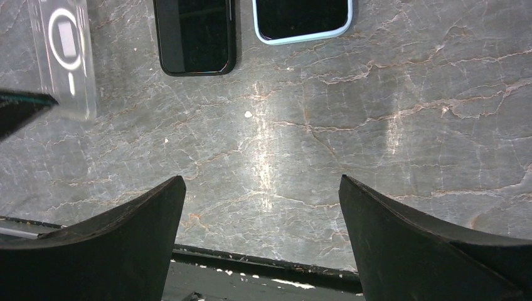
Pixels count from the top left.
Does the phone case at pixel (331, 34) appear on the left or right relative to the tool tip?
Options: right | left
-> right
Give the along-axis distance from the fingertip plane to the phone case at pixel (331, 34).
Options: 22.0 centimeters | 11.5 centimeters
-> 11.5 centimeters
